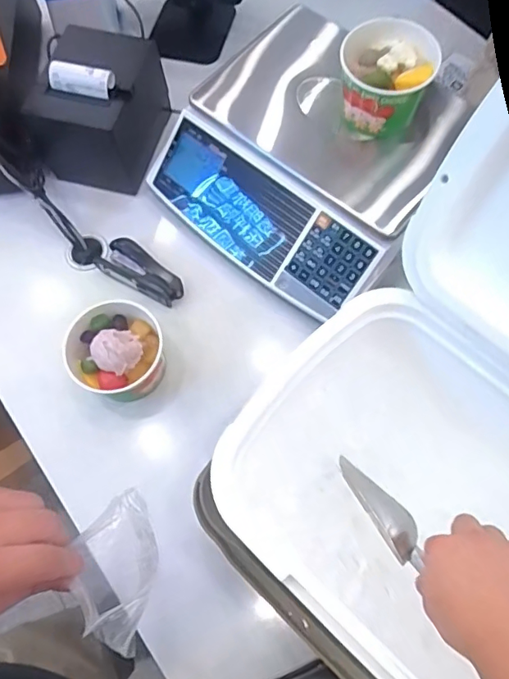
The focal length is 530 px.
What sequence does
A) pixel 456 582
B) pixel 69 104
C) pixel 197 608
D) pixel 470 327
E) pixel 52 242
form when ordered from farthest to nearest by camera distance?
pixel 52 242, pixel 69 104, pixel 197 608, pixel 470 327, pixel 456 582

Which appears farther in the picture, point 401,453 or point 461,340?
point 401,453

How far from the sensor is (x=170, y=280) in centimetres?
64.9

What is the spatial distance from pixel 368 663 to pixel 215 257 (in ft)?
1.583

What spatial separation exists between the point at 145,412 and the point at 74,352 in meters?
0.109

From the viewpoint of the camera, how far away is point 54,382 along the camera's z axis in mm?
628

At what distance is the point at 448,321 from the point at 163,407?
356 mm

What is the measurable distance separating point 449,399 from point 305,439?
0.145m

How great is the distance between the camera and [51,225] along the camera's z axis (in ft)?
2.297

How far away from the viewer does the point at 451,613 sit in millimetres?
354

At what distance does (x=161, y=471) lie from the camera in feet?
1.998

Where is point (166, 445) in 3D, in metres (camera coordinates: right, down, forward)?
(-0.103, 0.125, 0.618)

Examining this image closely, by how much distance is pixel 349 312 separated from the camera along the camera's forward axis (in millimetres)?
429

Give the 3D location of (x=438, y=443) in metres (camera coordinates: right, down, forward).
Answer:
(0.182, 0.102, 0.518)

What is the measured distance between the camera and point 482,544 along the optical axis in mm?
375

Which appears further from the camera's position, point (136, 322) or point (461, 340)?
point (136, 322)

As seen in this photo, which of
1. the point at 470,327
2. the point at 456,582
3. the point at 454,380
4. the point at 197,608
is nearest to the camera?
the point at 456,582

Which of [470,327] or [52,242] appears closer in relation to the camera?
[470,327]

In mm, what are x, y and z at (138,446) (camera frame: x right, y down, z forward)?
(-136, 126, 617)

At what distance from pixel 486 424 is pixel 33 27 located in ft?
2.592

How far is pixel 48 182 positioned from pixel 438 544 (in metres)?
0.655

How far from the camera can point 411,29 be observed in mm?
545

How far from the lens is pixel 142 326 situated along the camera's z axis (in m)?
0.617
